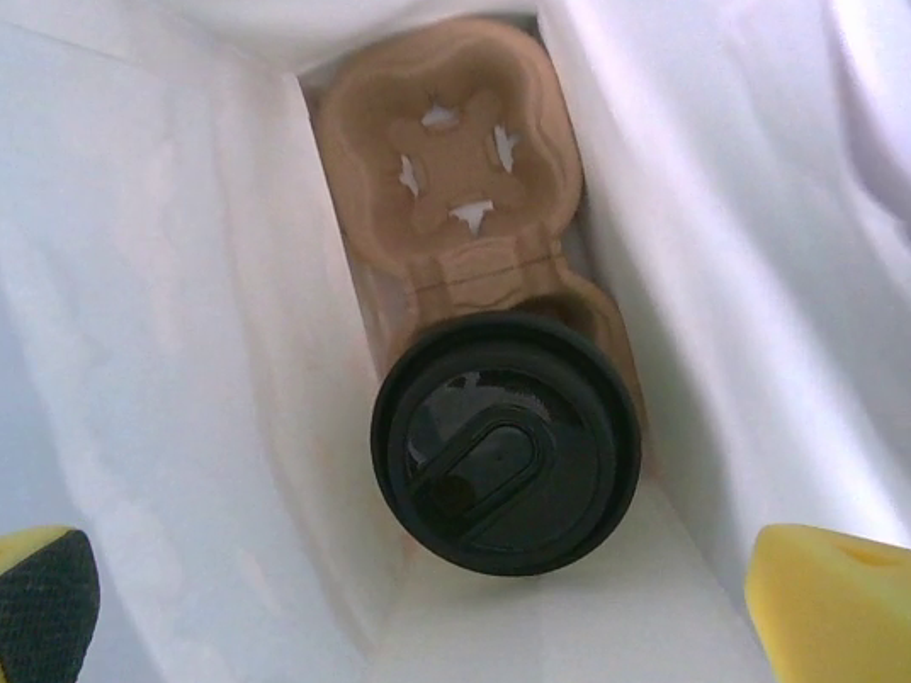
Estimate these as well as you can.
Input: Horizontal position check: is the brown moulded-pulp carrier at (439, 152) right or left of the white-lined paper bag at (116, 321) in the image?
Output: Right
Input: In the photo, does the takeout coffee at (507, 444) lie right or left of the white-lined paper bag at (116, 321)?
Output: Right
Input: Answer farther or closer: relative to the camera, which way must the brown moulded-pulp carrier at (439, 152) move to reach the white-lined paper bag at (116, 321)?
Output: Closer
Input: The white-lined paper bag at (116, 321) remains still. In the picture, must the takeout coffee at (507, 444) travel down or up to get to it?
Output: Up
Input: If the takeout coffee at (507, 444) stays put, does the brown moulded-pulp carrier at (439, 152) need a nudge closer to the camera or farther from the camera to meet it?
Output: Closer
